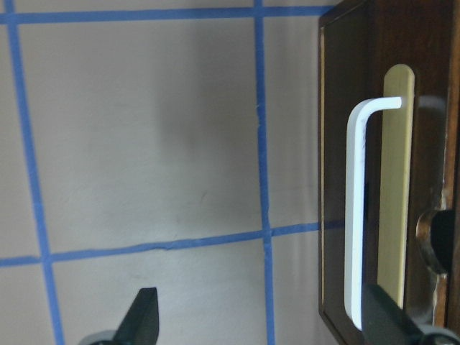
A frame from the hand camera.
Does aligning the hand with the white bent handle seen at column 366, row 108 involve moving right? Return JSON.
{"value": true}
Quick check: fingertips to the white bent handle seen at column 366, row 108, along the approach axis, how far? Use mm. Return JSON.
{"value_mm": 67}
